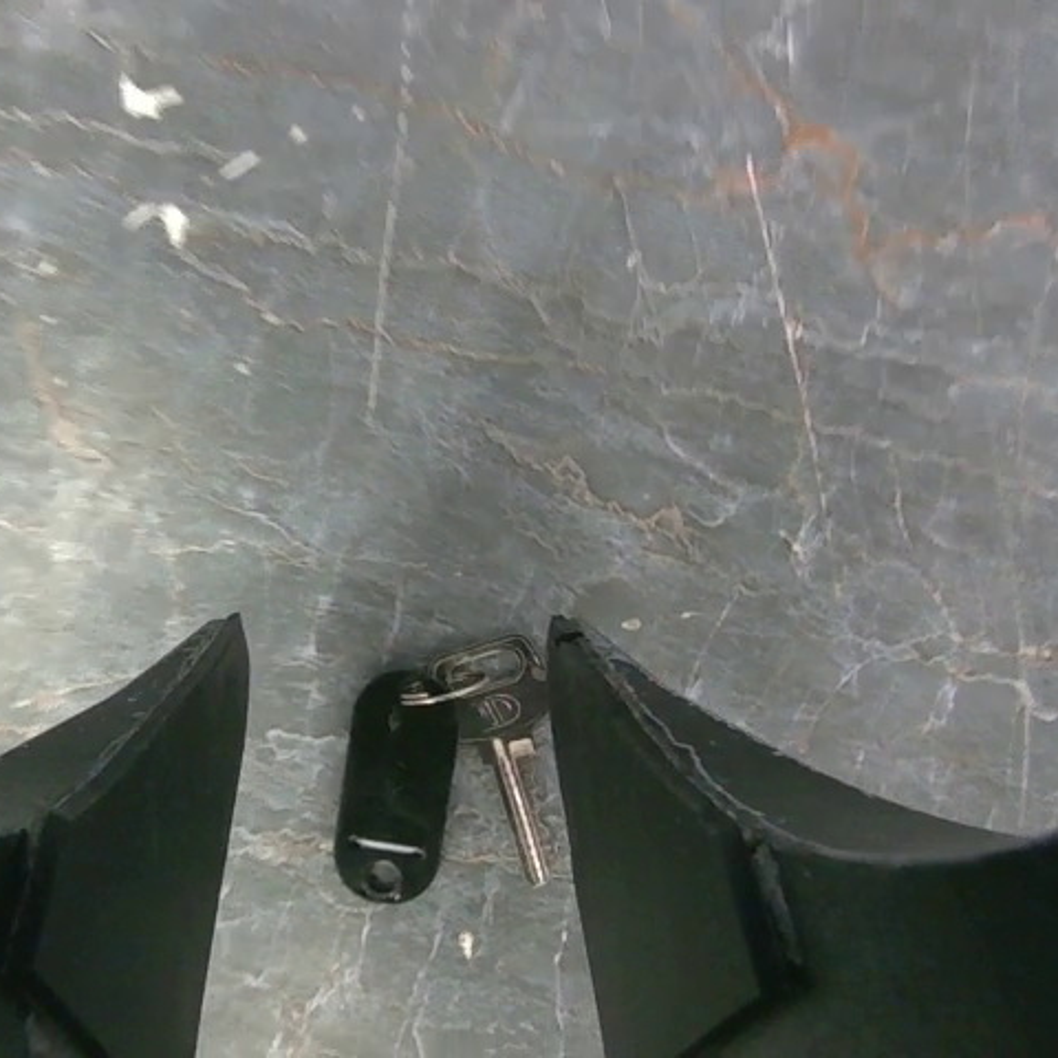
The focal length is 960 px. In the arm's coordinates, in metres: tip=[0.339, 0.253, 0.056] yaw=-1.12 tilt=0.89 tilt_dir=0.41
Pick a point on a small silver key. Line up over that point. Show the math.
Small silver key: at (497, 673)
Where the gripper would land: (387, 614)
Error right in the picture ~ 0.022 m
Error up in the picture ~ -0.012 m
Picture right, in the arm's axes = (cos(yaw), sin(yaw)) = (cos(-1.12), sin(-1.12)) = (0.436, -0.900)
Picture up, in the arm's axes = (-sin(yaw), cos(yaw)) = (0.900, 0.436)
Move = error right * picture right + error up * picture up = 0.022 * (0.436, -0.900) + (-0.012) * (0.900, 0.436) = (-0.001, -0.025) m
New position = tip + move = (0.339, 0.253) + (-0.001, -0.025) = (0.338, 0.228) m
Distance to move = sqrt((-0.001)**2 + (-0.025)**2) = 0.025 m
Already lined up (within 0.02 m)? 0.025 >= 0.02, so no
